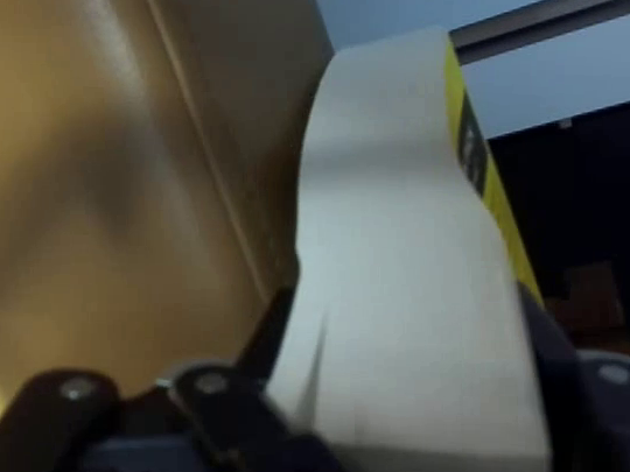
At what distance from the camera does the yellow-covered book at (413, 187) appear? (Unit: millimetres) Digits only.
175
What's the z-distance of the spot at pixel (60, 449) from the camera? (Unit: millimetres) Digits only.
105
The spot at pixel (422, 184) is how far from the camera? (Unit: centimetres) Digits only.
17.5
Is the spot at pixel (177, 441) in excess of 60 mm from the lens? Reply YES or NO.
YES.
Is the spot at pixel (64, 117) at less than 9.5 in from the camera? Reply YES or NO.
YES.
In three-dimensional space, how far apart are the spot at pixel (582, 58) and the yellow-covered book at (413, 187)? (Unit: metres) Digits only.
1.245
